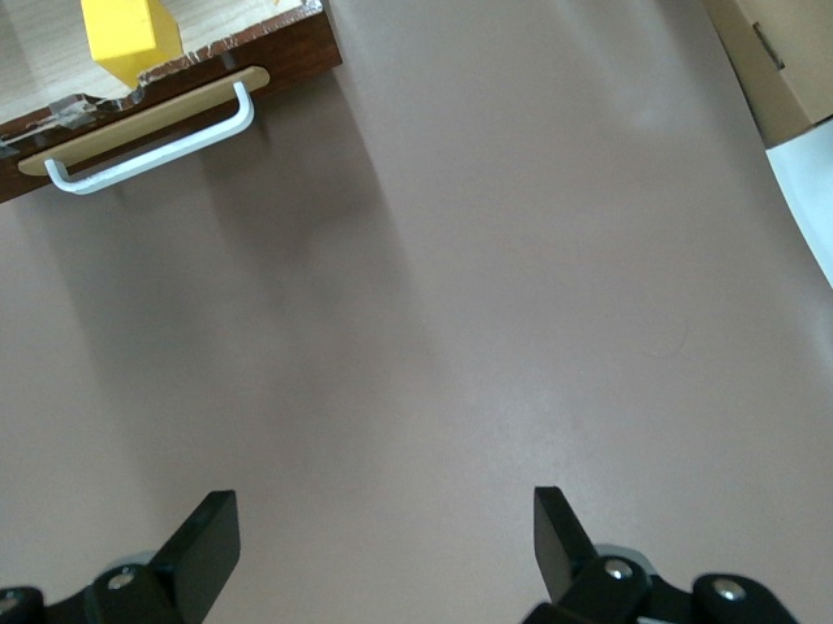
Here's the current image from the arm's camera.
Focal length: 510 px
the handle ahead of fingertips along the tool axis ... 24.3cm
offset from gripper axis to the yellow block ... 19.8cm left, then 24.1cm up
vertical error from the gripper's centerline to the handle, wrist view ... 17.9cm up
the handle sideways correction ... 12.7cm left
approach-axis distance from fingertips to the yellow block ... 23.3cm
